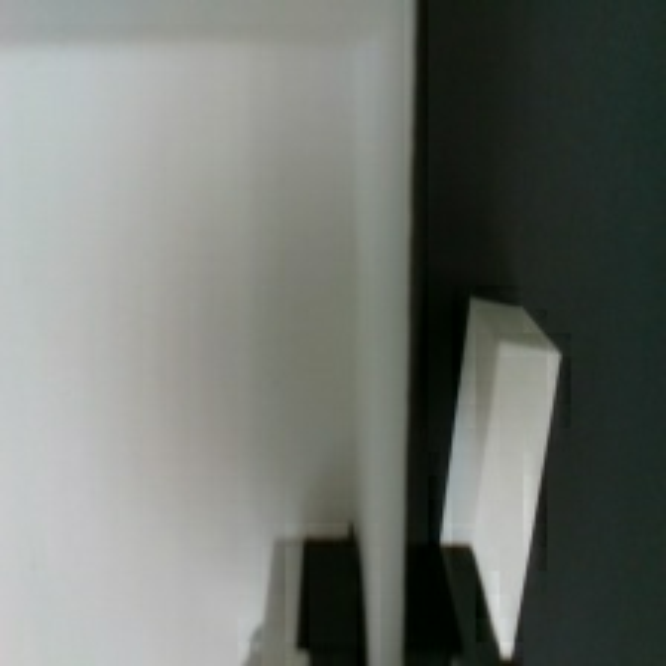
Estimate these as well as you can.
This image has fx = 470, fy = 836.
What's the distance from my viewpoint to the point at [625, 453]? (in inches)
7.6
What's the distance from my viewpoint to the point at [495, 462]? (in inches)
6.3
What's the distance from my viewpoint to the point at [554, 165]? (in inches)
6.8
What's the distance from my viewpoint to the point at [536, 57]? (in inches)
6.5
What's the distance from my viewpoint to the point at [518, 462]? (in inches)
6.3
